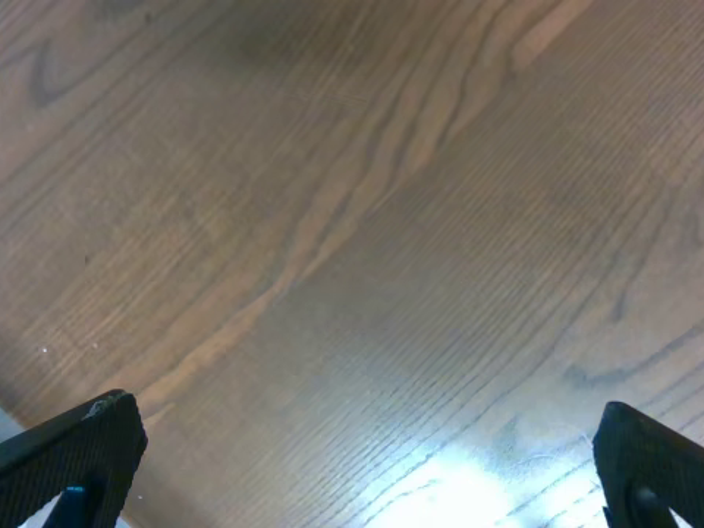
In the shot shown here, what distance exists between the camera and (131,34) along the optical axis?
37.8 cm

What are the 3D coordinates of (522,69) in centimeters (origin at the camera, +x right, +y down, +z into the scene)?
(12.6, -14.3, 34.5)

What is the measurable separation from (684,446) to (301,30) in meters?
0.37

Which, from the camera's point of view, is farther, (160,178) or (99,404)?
(160,178)

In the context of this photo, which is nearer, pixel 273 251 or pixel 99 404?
pixel 99 404

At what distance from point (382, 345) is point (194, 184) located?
0.19 m

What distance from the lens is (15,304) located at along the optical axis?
391 mm

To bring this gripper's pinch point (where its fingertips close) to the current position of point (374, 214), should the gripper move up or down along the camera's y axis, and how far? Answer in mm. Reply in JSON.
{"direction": "up", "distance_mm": 71}

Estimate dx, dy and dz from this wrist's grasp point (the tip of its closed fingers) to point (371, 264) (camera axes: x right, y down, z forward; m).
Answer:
(0.013, -0.034, 0.263)

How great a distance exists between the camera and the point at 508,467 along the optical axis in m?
0.35

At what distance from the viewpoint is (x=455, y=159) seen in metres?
0.35

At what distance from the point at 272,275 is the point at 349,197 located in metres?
0.08

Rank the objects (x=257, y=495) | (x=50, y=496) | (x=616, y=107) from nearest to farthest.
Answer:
(x=50, y=496)
(x=616, y=107)
(x=257, y=495)

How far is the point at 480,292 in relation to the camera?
34.9 cm

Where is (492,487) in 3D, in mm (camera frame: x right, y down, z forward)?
(104, 165, 348)

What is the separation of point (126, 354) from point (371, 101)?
0.901 ft

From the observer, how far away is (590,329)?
1.115 ft

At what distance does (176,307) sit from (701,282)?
1.279 ft

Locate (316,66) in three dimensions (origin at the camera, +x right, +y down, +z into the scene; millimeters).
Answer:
(-27, -150, 362)

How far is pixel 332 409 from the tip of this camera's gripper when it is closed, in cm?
27.8

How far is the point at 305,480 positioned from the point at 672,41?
0.42 metres

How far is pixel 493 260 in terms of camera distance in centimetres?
34.7

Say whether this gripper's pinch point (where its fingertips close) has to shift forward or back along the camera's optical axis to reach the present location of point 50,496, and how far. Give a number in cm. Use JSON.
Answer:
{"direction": "back", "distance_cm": 2.3}

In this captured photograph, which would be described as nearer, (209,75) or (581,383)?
(581,383)

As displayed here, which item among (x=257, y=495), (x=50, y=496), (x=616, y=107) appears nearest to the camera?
(x=50, y=496)

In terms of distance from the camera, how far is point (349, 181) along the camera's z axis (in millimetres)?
359

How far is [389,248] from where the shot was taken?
356mm
